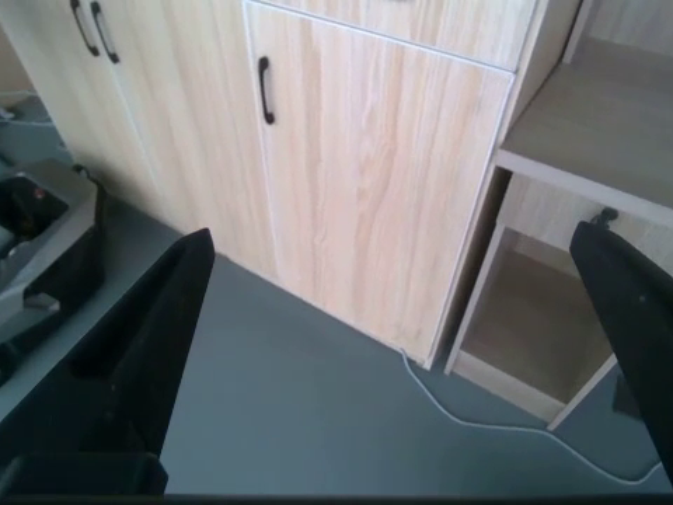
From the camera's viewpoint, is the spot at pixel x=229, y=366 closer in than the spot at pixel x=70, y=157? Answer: Yes
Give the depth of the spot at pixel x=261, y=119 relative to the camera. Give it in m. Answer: 0.83 m
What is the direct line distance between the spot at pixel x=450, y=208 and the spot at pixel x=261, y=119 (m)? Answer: 0.37 m
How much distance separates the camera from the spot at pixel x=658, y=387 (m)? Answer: 0.09 m
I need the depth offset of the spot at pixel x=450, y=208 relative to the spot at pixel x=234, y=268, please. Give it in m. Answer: -0.53 m
